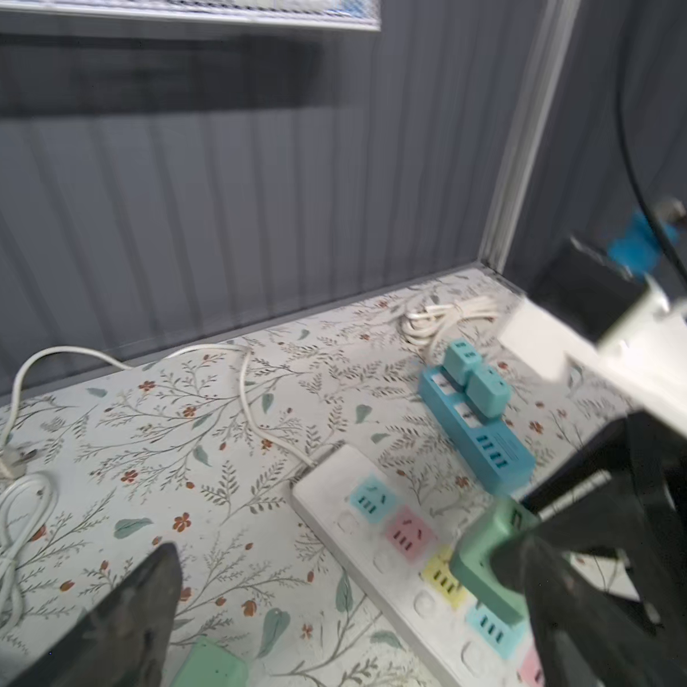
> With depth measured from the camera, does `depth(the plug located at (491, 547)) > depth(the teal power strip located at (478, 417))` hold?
no
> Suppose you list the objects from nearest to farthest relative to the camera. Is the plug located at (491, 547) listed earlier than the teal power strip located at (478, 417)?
yes
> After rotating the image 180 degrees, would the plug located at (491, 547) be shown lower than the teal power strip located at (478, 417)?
no
